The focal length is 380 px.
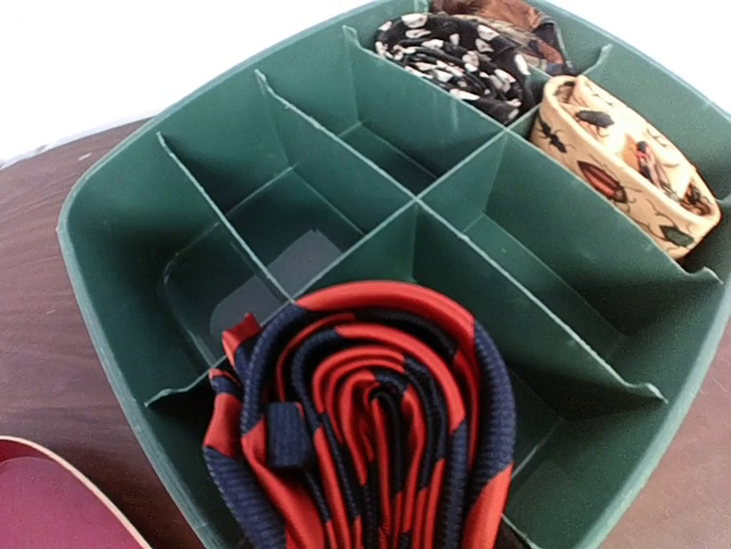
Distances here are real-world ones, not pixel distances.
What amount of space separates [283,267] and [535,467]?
157mm

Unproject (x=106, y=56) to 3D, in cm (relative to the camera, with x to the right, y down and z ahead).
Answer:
(-25.5, -21.6, 25.6)

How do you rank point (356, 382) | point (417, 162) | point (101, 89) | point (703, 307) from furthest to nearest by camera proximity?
1. point (101, 89)
2. point (417, 162)
3. point (703, 307)
4. point (356, 382)

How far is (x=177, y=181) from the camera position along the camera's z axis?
0.584ft

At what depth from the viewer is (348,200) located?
19.3 cm

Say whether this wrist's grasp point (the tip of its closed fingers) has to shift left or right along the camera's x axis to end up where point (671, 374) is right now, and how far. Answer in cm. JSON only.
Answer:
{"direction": "right", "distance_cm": 9.7}

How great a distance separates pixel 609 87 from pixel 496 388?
22.1 centimetres

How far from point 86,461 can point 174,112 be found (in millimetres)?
199

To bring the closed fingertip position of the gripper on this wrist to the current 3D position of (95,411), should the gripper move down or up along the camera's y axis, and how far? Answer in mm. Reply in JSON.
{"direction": "down", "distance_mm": 22}

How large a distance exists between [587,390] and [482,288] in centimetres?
5.6

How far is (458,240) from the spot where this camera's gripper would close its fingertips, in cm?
8.5

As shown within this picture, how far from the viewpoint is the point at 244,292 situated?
0.645 ft

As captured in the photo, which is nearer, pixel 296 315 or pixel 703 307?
pixel 296 315

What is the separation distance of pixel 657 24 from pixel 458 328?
38.3cm

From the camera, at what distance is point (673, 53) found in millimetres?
251

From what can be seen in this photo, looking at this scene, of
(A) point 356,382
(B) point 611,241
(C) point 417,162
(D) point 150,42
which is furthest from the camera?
(D) point 150,42

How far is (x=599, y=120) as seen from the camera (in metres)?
0.14

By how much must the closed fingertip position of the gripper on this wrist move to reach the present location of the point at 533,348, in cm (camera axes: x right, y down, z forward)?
(6.0, -2.8, 4.6)

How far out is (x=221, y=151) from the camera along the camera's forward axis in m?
0.19

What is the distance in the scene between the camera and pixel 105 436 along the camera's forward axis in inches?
6.70

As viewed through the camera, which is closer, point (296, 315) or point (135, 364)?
point (296, 315)

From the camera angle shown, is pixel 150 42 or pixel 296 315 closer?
pixel 296 315

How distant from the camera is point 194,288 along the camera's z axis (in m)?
0.20

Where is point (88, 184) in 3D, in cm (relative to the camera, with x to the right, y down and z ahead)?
(-13.3, -4.6, 13.9)

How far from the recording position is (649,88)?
166 mm

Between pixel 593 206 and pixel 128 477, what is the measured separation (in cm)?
26.5

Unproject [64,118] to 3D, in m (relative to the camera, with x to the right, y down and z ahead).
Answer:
(-0.350, -0.187, 0.304)
